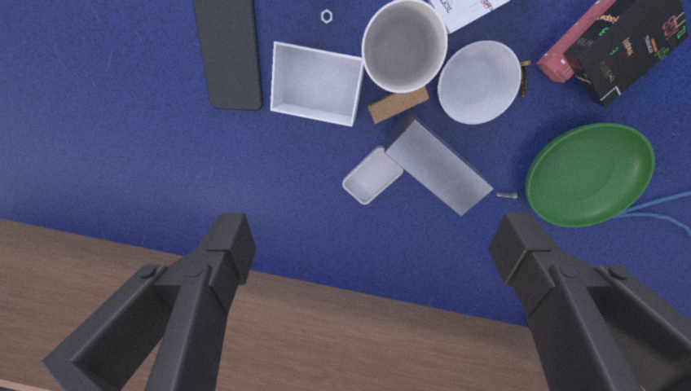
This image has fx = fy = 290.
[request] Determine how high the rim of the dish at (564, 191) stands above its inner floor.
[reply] 2.7 cm
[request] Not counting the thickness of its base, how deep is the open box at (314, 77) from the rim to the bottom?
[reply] 4.8 cm
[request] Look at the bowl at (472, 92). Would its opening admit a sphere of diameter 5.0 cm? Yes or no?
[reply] yes
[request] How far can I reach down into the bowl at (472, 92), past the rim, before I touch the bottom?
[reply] 2.8 cm
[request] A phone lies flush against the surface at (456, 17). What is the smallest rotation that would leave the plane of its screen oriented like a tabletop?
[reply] 47°
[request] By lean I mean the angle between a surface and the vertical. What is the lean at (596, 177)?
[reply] 90°
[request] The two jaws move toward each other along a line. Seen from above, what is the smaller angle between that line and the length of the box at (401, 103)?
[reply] 26°
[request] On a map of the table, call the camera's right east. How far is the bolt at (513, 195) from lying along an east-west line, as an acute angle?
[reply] 4°
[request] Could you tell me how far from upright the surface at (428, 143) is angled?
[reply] 90°
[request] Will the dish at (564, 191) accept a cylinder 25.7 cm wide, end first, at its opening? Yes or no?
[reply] no
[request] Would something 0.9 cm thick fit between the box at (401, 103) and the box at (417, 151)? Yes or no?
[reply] no
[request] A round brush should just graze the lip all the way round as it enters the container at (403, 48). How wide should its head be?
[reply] 7.3 cm
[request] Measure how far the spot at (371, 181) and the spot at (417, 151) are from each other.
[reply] 10.9 cm
